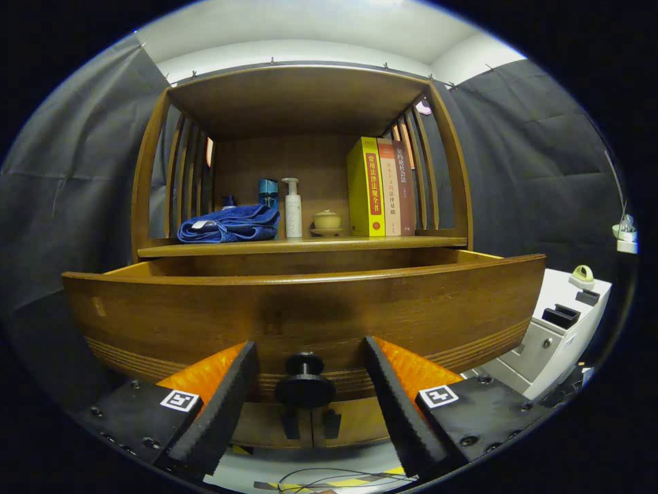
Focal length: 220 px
distance from the surface at (456,166) to the wooden drawer located at (304,312) is roughly 0.395 m
Looking through the camera, the surface at (334,154) is about 0.693 m away.
Of the surface at (195,171) and the wooden drawer located at (304,312), the one with the larger depth is the surface at (195,171).
Seen from the camera, the surface at (222,371) lies at a depth of 0.097 m.
The real-world distance between the surface at (416,106) and the surface at (376,195) is approximately 0.325 m.
